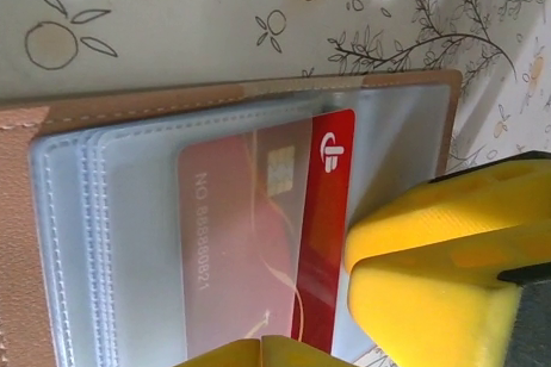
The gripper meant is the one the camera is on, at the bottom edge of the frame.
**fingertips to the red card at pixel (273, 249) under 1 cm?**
No

